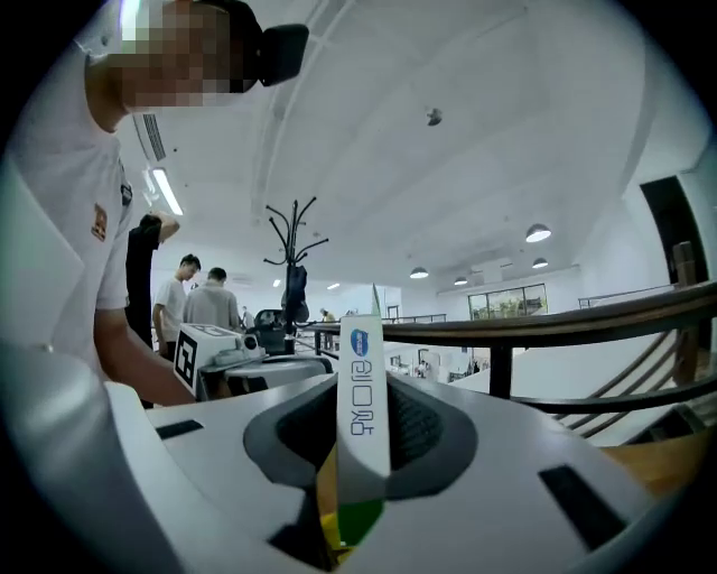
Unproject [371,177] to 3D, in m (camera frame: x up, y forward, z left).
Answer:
(2.620, 3.530, -0.300)

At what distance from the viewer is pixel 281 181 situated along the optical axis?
3387 millimetres

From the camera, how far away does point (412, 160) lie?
3033 mm

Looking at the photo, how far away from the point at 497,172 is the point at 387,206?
299.8 centimetres

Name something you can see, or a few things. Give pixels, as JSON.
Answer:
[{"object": "dark railing", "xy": [582, 326]}, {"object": "coat rack", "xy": [295, 259]}]

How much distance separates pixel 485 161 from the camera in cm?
268.2

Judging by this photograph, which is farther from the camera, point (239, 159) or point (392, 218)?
point (392, 218)

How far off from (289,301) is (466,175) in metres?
4.618

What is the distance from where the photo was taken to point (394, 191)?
12.876 feet

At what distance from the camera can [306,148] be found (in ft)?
8.768

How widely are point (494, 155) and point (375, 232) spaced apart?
158.98 inches

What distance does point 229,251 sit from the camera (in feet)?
18.946

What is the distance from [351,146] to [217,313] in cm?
353.6

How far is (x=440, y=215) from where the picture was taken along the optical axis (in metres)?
4.656

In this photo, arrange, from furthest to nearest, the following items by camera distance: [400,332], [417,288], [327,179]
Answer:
[417,288], [327,179], [400,332]

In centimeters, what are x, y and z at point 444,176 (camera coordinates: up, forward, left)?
(268.9, 333.3, -203.0)

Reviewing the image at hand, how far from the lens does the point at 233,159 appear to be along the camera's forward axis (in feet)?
8.022

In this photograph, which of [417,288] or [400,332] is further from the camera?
[417,288]
